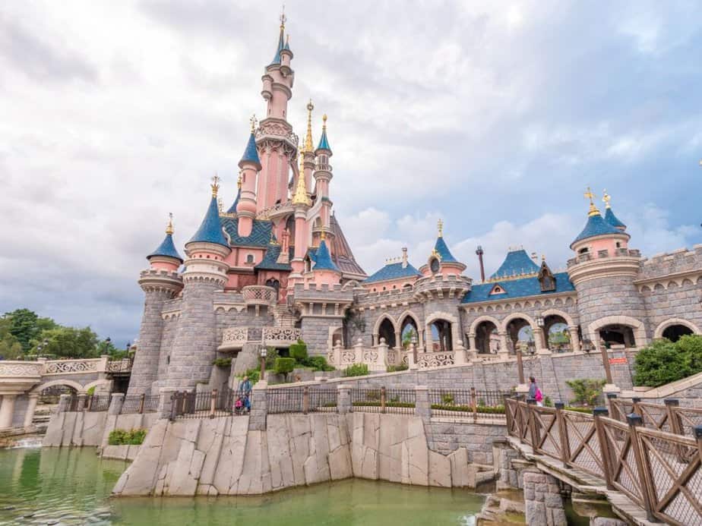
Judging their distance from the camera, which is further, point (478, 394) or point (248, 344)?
point (248, 344)

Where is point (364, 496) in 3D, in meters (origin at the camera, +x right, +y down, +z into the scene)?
(0.43, 7.46, 12.28)

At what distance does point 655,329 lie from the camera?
1702 centimetres

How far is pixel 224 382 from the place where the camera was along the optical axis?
75.7 feet

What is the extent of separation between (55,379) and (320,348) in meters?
18.0

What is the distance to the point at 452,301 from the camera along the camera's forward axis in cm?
2306

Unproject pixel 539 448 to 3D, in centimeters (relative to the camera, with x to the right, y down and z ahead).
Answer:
(401, 395, 818)

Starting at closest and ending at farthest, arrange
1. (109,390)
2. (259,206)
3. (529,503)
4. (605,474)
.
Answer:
(605,474)
(529,503)
(109,390)
(259,206)

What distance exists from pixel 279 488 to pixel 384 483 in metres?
3.59

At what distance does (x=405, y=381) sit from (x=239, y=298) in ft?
41.3

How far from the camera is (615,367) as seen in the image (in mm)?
15375

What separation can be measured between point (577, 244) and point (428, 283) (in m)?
7.98

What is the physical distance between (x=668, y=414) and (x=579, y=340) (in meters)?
14.7

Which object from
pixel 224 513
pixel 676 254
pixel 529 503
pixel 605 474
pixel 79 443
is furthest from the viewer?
pixel 79 443

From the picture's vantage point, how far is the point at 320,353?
898 inches

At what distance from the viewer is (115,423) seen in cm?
1983

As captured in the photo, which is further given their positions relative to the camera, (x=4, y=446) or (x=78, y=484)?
(x=4, y=446)

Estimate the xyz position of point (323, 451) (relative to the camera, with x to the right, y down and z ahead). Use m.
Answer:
(-1.00, 6.83, 13.85)

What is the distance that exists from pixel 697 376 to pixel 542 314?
27.7 feet

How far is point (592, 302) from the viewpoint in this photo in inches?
709

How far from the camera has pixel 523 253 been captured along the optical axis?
2595 centimetres

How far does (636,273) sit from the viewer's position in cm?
1766

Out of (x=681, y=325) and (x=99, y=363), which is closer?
(x=681, y=325)
